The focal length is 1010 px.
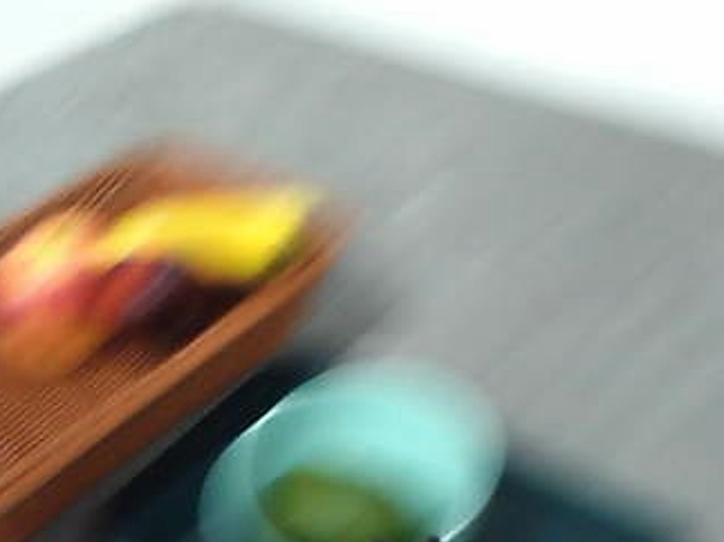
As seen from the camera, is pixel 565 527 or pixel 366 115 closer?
pixel 565 527

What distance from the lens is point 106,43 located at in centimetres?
98.6

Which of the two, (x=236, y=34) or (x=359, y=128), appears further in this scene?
(x=236, y=34)

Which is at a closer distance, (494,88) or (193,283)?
(193,283)

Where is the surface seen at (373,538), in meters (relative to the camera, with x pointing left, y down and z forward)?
(-0.005, 0.118, 0.438)

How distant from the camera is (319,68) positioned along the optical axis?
2.994 ft

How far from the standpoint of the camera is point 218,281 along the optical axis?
1.940 ft

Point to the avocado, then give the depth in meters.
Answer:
(332, 514), 0.445 meters

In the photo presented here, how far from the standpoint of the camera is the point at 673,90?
785 mm

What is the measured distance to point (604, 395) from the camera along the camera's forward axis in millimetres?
565

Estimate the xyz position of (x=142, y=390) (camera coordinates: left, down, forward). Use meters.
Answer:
(0.108, 0.059, 0.498)

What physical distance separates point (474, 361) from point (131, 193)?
248 mm

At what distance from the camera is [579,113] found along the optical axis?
2.681 feet

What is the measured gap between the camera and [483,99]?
84.6 cm

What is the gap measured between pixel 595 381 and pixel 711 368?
6.8 centimetres

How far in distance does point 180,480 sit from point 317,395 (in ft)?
0.301

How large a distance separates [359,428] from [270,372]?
108mm

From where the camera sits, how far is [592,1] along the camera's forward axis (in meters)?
0.790
